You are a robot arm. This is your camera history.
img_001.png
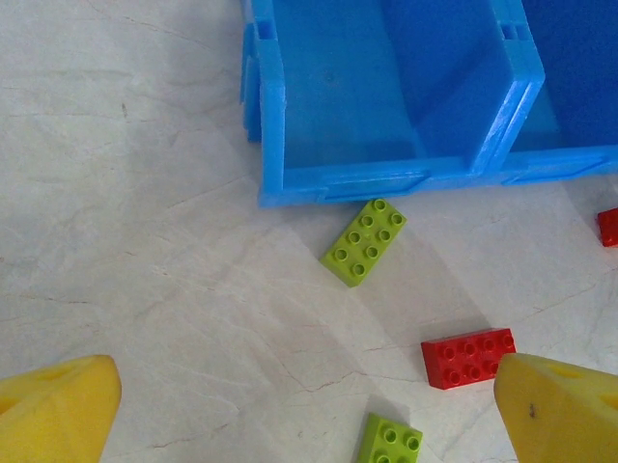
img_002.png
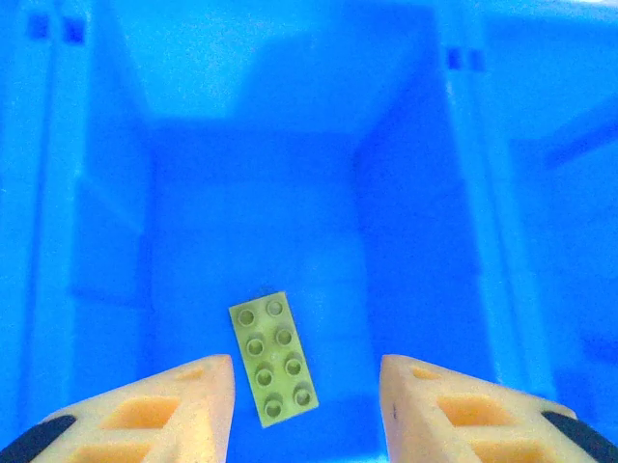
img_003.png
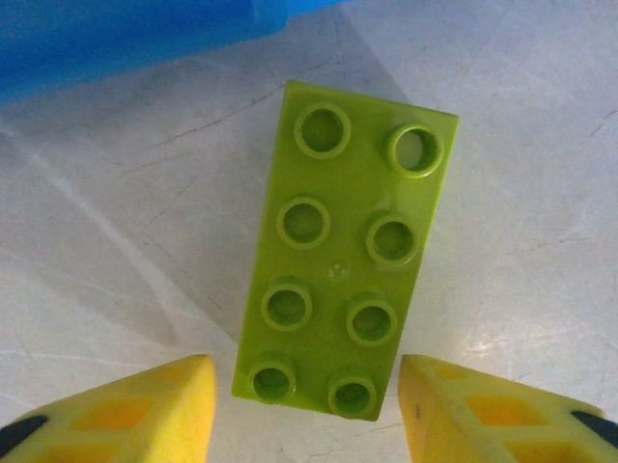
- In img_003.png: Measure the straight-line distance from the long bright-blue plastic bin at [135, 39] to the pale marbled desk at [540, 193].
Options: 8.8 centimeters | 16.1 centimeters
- 8.8 centimeters
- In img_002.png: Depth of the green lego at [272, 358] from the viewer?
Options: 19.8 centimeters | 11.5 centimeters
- 19.8 centimeters
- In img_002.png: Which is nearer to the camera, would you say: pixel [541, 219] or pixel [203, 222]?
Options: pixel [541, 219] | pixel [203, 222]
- pixel [203, 222]
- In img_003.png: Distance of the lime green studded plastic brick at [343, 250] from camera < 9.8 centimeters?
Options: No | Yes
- Yes
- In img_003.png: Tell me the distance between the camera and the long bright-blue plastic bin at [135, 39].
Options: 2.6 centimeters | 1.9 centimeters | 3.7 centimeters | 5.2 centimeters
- 5.2 centimeters
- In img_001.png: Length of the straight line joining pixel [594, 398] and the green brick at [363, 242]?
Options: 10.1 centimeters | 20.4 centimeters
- 20.4 centimeters
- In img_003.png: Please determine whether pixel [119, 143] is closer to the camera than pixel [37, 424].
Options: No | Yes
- No
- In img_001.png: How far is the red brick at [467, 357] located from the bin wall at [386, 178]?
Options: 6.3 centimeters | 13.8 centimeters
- 13.8 centimeters
